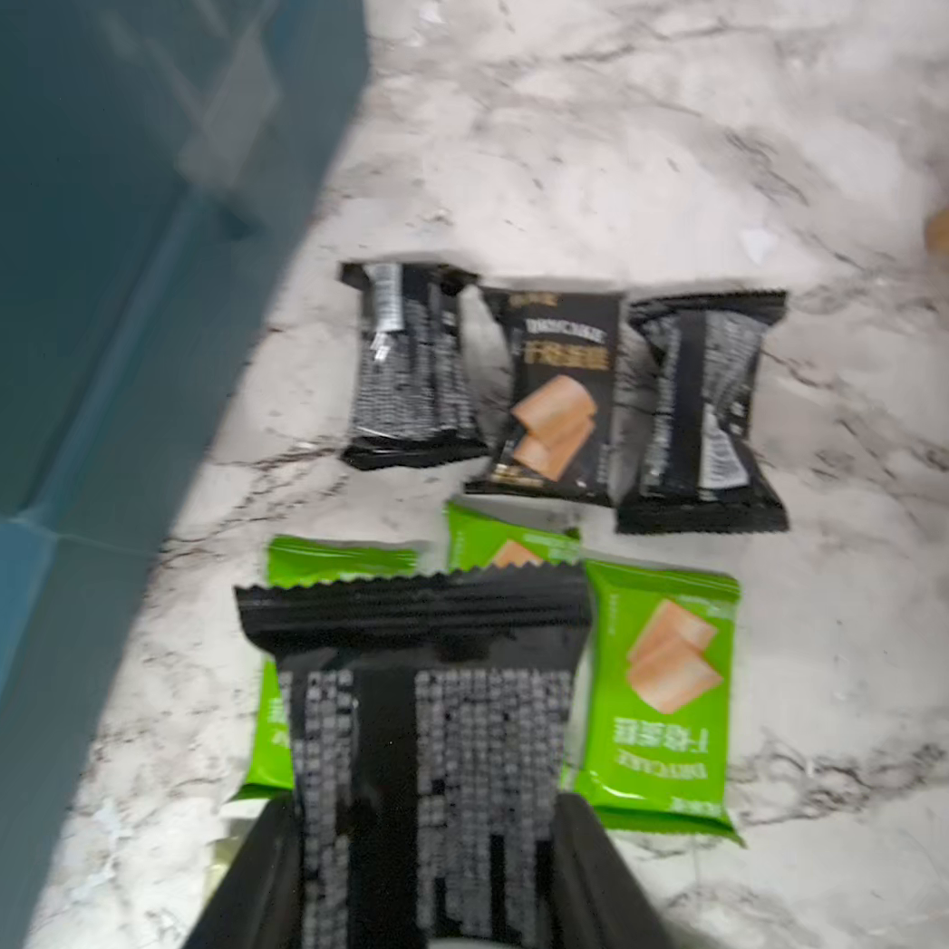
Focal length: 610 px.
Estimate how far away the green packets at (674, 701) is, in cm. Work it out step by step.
True size ≈ 4.3 cm
Opposite edges: (591, 697), (728, 704)
Size in pixels = sqrt((728 - 591)^2 + (704 - 697)^2) = 137 px
Depth = focal length * true size / size in pixels = 610 * 4.3 / 137 = 19.1 cm
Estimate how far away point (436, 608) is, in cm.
8.6
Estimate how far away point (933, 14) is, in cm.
25.7
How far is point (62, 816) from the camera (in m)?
0.201
